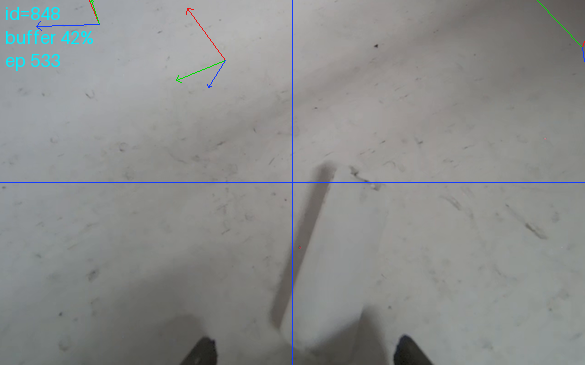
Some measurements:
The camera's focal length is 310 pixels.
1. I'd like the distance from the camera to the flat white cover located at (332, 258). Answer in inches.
The depth is 4.6 in.
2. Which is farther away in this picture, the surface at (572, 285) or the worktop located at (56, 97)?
the worktop located at (56, 97)
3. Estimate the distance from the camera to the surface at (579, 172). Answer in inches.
Somewhere near 4.8 in.
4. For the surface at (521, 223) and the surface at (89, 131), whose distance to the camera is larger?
The surface at (89, 131) is the farther one.
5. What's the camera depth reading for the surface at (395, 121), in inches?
Close to 5.3 in.
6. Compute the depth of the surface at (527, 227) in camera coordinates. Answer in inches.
Roughly 4.5 in.
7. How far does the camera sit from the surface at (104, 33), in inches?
I'd say 6.3 in.
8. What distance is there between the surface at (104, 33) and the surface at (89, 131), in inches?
The distance is about 2.2 in.
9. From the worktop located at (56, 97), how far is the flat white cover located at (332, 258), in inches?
About 5.7 in apart.
